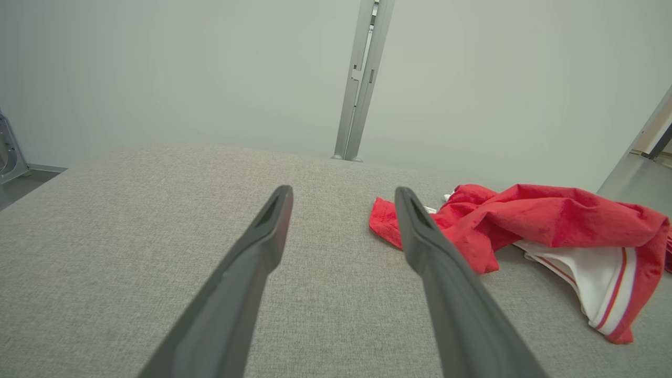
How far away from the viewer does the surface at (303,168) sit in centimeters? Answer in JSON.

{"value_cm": 41.0}

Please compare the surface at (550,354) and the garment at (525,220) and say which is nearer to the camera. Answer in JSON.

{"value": "surface at (550,354)"}

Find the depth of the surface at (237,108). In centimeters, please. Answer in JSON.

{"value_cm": 70.9}

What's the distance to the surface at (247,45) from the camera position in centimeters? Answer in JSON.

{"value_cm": 63.5}

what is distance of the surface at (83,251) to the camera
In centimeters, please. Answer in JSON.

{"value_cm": 21.9}

